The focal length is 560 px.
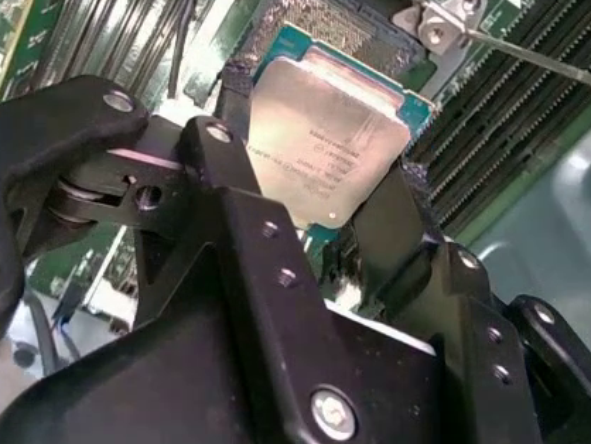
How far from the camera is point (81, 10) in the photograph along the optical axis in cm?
16.2

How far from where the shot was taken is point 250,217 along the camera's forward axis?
0.087 metres

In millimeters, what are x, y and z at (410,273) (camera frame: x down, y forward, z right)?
(12, 130, 26)

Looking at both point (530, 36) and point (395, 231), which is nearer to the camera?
point (395, 231)

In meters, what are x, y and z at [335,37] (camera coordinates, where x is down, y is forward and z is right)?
(-0.057, 0.170, 0.012)

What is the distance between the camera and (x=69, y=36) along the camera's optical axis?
167 millimetres

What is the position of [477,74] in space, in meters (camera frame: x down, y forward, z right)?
(-0.048, 0.180, 0.058)

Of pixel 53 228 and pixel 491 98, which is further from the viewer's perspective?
pixel 491 98

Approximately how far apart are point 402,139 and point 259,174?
0.038m

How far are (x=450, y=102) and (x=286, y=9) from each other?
63 millimetres

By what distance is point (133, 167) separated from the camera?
0.099 metres

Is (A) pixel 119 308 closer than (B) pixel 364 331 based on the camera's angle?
No

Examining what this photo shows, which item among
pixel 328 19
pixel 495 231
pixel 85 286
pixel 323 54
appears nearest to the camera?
pixel 323 54

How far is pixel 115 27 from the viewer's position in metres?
0.167

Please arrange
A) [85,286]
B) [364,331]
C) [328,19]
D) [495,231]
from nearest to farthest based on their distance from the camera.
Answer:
[364,331] → [328,19] → [495,231] → [85,286]

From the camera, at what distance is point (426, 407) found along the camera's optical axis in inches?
3.28

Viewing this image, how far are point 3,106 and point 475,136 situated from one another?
0.149 metres

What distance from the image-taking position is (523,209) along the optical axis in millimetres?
206

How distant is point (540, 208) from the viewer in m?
0.200

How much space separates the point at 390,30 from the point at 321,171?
0.054 m

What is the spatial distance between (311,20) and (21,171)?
114 millimetres

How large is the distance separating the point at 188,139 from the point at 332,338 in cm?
5.2

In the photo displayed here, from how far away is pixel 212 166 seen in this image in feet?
0.319
